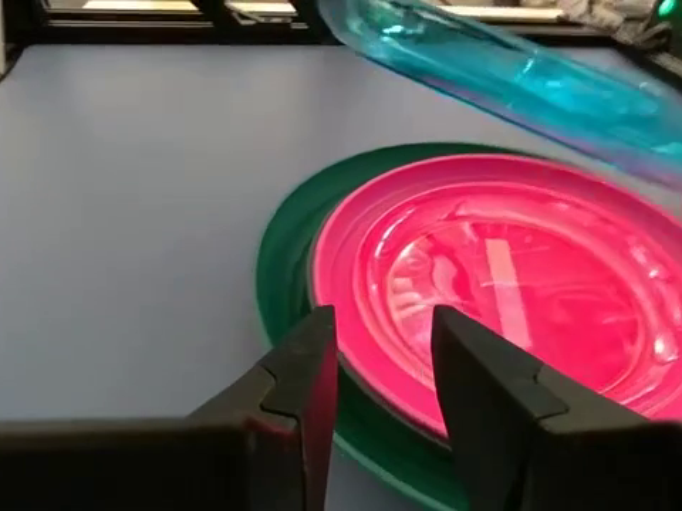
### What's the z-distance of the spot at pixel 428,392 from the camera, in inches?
The spot at pixel 428,392 sits about 6.9in away.

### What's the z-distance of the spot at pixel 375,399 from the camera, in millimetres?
It's roughly 173mm from the lens.

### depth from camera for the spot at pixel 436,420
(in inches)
Roughly 6.5in from the viewpoint.

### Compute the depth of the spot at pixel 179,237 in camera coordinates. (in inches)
About 11.2in from the camera.

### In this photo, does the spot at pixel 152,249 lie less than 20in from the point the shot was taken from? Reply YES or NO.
YES

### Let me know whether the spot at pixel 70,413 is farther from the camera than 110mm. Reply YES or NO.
YES

